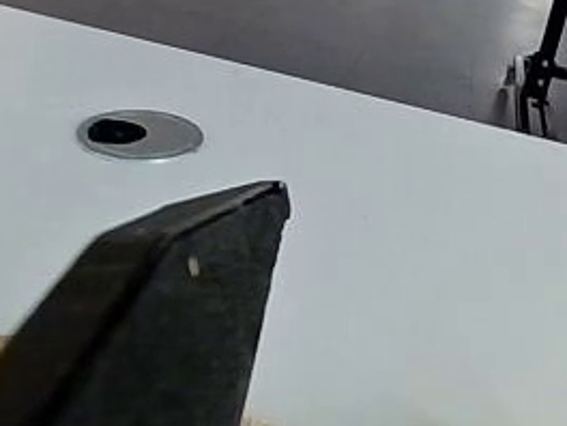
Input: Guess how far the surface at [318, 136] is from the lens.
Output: ~401 millimetres
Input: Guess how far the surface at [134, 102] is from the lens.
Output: ~410 millimetres
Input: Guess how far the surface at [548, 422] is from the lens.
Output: ~230 millimetres
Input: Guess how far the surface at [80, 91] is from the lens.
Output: ~414 millimetres
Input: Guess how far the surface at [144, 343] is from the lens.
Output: ~70 millimetres
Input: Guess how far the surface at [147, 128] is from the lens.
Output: ~386 millimetres
